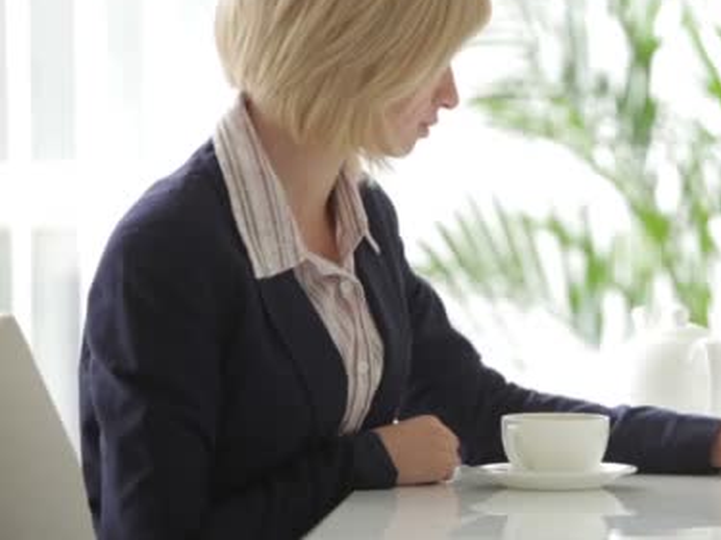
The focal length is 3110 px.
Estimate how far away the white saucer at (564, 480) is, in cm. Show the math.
Edge pixels: (478, 474), (636, 472)
Real size ≈ 14.5 cm
Size in the image = sqrt((636 - 478)^2 + (474 - 472)^2) = 158 px
Distance from the camera = focal length * real size / size in the image = 3110 * 14.5 / 158 = 285.4 cm
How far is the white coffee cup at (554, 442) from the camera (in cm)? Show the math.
Edge pixels: (501, 437), (609, 437)
Real size ≈ 10.0 cm
Size in the image = 609 - 501 = 108 px
Distance from the camera = focal length * real size / size in the image = 3110 * 10.0 / 108 = 288.0 cm
